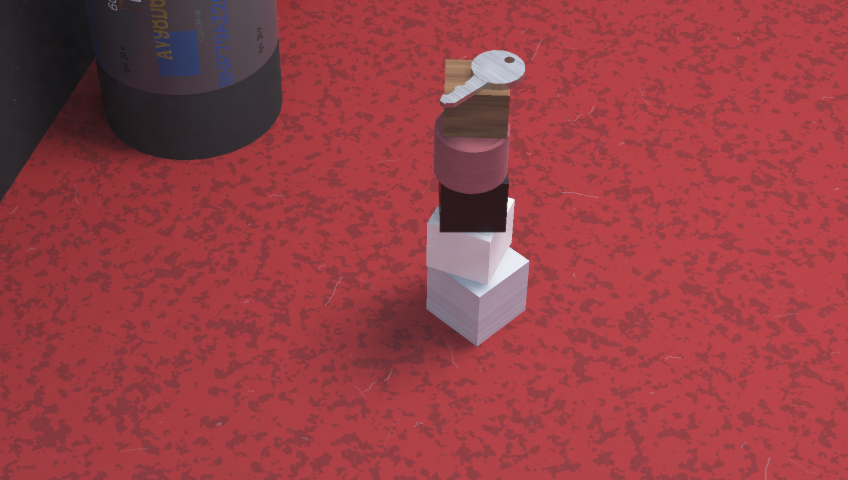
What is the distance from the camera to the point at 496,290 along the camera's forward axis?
0.643m

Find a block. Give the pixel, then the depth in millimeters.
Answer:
(475, 109), 578 millimeters

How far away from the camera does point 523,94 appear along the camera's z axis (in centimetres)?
77.7

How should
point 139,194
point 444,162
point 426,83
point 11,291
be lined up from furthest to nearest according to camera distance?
point 426,83 > point 139,194 > point 11,291 > point 444,162

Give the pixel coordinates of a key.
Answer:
(488, 76)

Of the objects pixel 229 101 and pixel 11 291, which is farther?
pixel 229 101

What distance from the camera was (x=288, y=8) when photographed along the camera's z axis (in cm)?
82.6

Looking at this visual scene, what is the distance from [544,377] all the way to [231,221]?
166 millimetres

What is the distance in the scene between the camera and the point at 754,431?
2.052 ft

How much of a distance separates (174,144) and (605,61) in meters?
0.226

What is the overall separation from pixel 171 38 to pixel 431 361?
0.608 ft

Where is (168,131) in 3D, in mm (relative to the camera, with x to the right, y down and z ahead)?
(-120, -51, 726)

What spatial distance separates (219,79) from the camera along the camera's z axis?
71.0 cm

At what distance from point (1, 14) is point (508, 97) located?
0.248m

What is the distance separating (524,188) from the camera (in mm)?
727

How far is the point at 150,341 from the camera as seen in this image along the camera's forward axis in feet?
2.152

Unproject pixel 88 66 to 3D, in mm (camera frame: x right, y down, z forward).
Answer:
(-170, -88, 787)

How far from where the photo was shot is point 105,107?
748 mm

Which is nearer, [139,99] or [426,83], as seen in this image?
[139,99]
